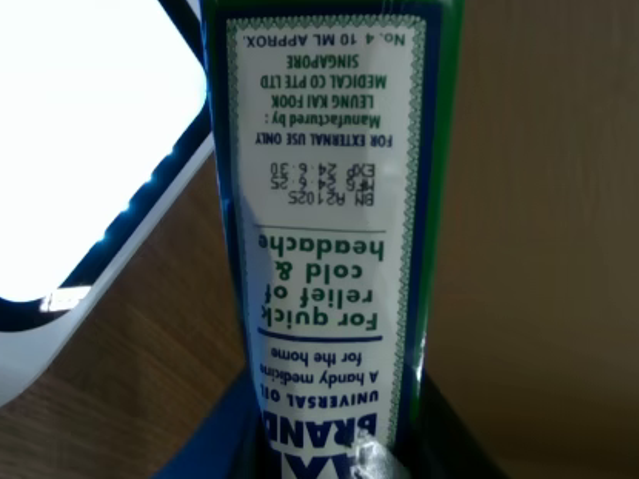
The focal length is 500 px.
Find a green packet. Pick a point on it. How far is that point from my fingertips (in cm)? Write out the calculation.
Where the fingertips would meet: at (336, 383), depth ≈ 9.5 cm
Green packet: at (333, 45), depth ≈ 5.8 cm
Ahead = object depth - fingertip depth = 5.8 - 9.5 = -3.7 cm
Right of the fingertips ≈ 0.0 cm
Down from the fingertips ≈ -5.3 cm
Distance = sqrt(ahead^2 + right^2 + down^2) = sqrt((-3.7)^2 + 0.0^2 + (-5.3)^2) = 6.5 cm
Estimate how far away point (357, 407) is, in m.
0.068
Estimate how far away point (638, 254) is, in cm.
28.1
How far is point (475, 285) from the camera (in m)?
0.349
